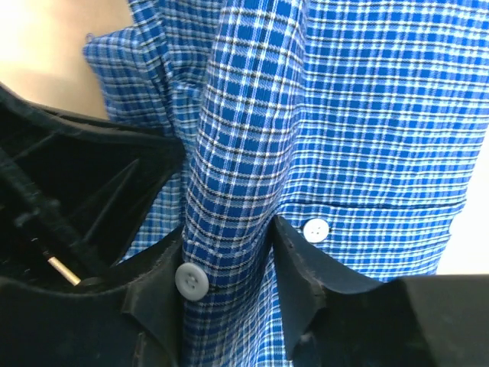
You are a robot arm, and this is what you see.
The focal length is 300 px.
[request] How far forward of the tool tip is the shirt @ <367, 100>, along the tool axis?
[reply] 4.4 centimeters
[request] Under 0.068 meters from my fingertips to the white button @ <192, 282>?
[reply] yep
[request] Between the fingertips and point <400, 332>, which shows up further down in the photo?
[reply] point <400, 332>
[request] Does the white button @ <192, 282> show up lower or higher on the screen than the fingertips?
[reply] lower
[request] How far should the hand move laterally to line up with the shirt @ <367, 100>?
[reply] right: 6.4 centimeters
